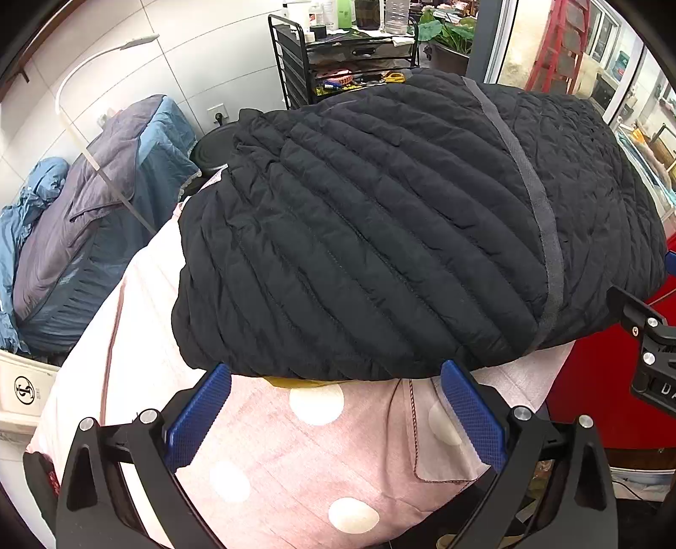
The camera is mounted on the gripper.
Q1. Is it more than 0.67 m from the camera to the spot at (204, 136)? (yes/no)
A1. yes

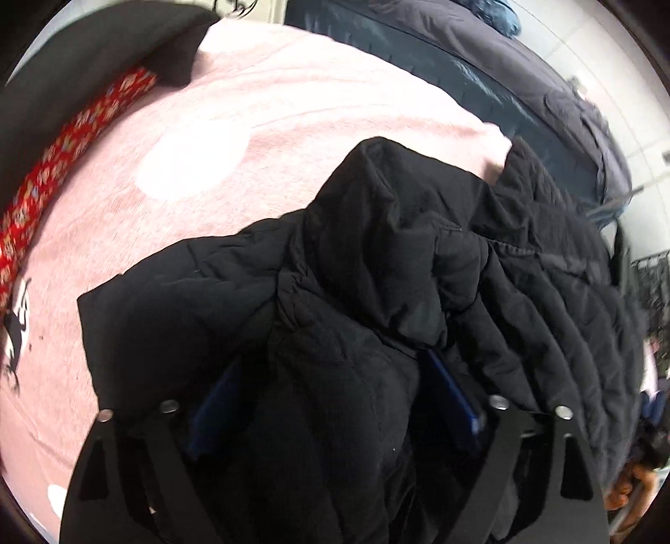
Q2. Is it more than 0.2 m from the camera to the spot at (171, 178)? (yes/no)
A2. no

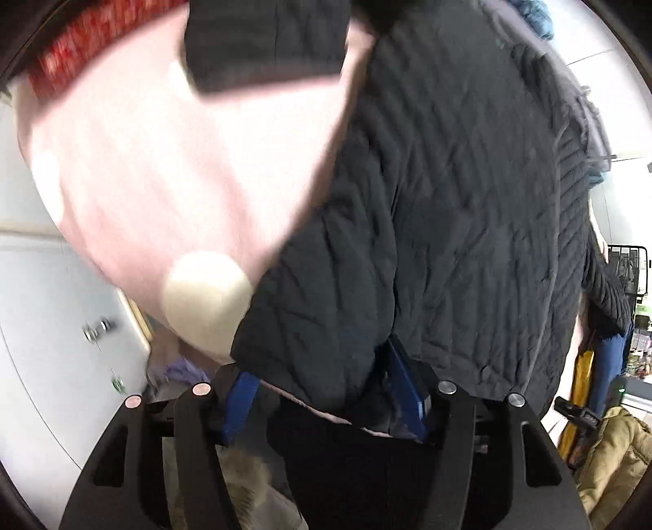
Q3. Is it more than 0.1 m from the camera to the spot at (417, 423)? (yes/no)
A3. no

